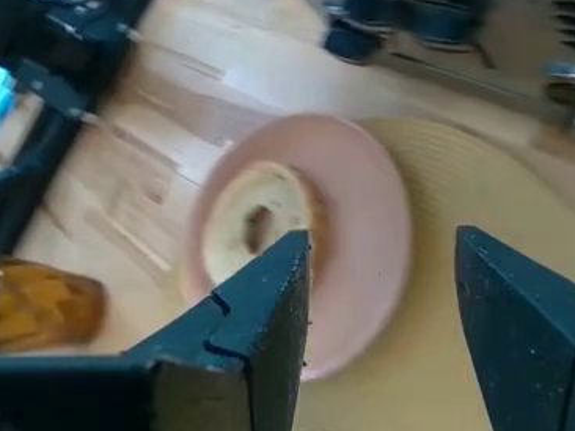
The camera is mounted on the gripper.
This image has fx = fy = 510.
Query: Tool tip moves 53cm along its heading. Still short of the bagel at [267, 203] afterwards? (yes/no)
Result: No
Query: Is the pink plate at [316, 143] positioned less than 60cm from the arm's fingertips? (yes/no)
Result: Yes
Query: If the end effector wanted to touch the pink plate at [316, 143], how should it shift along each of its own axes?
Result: 2.6cm to the left, 6.9cm down and 28.2cm forward
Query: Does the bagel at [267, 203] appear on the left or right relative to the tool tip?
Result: Left
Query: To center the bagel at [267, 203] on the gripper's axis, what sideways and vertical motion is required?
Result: 6.3cm to the left and 11.0cm down
